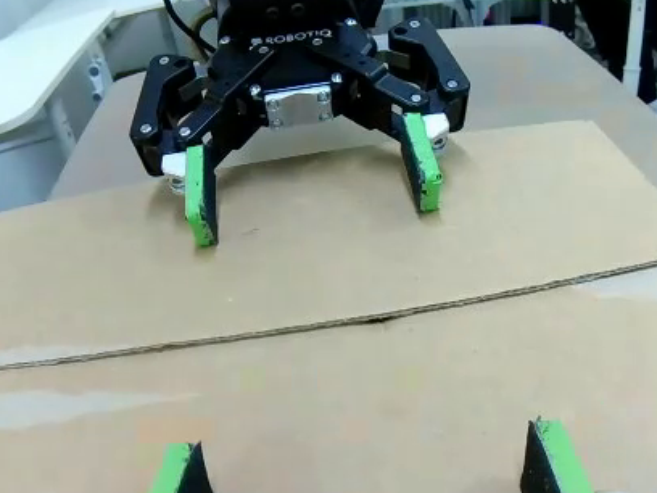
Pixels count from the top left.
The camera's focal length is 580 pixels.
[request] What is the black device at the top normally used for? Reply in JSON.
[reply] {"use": "gripping and picking up objects"}
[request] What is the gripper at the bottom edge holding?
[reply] Nothing
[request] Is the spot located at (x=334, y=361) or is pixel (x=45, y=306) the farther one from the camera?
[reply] It's pixel (x=45, y=306).
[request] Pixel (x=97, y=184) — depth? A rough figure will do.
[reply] Somewhere near 20 in.
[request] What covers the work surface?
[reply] Sheets of brown cardboard
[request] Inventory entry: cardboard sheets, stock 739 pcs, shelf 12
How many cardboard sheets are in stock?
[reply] There are 739 pcs of cardboard sheets in stock.
